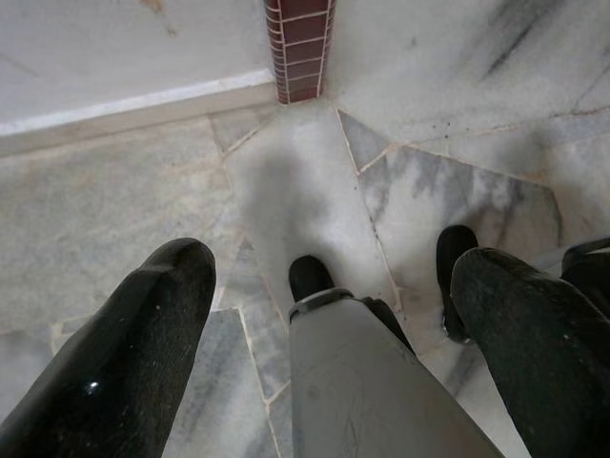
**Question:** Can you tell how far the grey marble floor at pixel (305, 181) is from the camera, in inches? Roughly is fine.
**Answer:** It's about 26 inches away.

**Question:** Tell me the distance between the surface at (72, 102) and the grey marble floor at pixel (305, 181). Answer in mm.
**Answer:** roughly 358 millimetres

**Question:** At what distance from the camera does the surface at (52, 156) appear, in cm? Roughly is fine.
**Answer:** That's 65 centimetres.

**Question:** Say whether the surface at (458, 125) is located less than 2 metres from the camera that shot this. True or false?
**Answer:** true

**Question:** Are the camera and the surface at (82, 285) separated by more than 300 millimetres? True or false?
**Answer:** true

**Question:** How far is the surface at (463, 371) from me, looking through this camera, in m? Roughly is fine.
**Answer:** It's 0.67 metres away.

